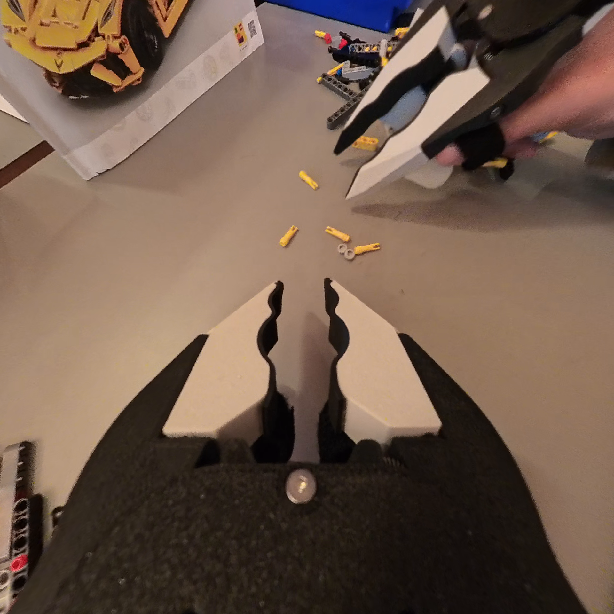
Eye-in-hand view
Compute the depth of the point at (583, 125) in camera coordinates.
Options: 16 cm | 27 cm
16 cm
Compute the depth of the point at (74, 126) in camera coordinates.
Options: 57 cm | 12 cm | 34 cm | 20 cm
20 cm
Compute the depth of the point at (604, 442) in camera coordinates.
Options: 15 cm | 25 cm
15 cm
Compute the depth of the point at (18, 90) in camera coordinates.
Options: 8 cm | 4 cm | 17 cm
17 cm
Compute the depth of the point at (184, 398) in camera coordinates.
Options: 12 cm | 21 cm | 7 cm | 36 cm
7 cm
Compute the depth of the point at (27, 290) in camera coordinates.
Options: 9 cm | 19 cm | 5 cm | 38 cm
19 cm
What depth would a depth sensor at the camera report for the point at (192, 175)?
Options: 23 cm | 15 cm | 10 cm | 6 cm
23 cm
